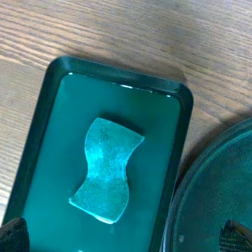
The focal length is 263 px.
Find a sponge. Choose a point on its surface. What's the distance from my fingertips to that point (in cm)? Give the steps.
Where the fingertips would meet: at (121, 233), depth ≈ 9.5 cm
Sponge: at (105, 170), depth ≈ 32.3 cm
Ahead = object depth - fingertip depth = 32.3 - 9.5 = 22.8 cm
Right of the fingertips ≈ -2.3 cm
Down from the fingertips ≈ 0.3 cm
Distance = √(ahead² + right² + down²) = √(22.8² + (-2.3)² + 0.3²) = 22.9 cm
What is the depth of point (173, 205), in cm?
33.7
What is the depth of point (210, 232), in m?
0.34
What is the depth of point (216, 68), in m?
0.37
